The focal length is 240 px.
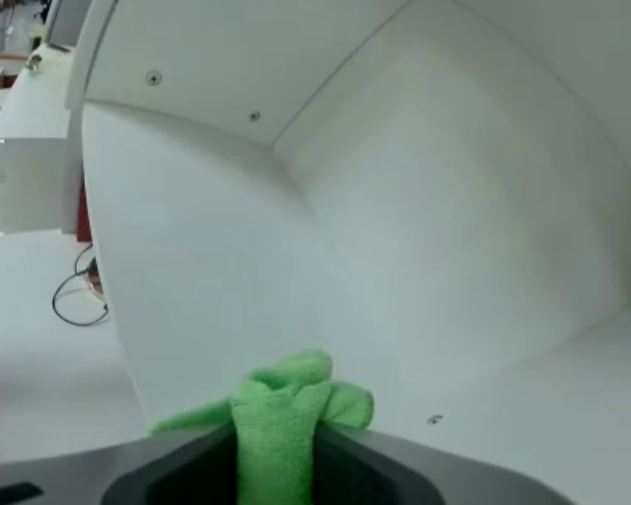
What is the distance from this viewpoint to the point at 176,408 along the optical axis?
89 millimetres

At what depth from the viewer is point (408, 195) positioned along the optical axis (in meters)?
0.26

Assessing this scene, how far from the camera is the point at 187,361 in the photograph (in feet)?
0.35

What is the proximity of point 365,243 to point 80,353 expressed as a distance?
583 mm

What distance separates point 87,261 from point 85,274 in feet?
0.13

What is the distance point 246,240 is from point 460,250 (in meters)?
0.20

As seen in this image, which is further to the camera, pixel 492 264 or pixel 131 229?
pixel 492 264

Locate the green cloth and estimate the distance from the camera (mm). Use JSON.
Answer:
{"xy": [280, 446], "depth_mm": 76}

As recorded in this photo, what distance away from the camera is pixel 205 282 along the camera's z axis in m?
0.15

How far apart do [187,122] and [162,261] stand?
185 mm

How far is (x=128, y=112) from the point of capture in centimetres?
17.6

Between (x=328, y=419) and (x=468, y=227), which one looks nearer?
(x=328, y=419)

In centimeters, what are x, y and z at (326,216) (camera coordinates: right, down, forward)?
(1.4, -4.5, 30.6)

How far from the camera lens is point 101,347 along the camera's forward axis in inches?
14.57

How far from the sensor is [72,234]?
0.48 metres

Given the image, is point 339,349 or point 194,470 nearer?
point 194,470

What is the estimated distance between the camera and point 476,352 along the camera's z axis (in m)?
0.22

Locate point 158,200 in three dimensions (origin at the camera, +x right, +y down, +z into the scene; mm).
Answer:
(-110, -42, 154)
